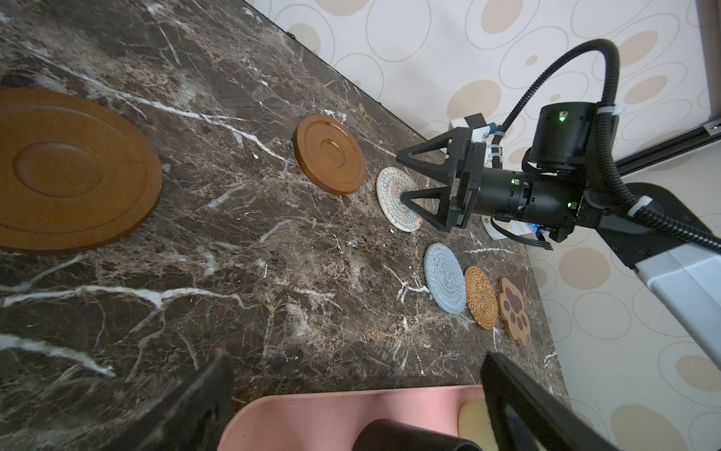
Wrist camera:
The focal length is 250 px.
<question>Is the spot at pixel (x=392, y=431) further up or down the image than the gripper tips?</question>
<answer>down</answer>
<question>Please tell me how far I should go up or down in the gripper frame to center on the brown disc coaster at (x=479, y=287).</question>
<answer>down: 21.8 cm</answer>
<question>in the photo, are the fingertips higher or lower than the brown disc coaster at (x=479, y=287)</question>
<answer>lower</answer>
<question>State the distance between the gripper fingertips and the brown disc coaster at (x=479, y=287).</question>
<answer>approx. 44.1 cm</answer>
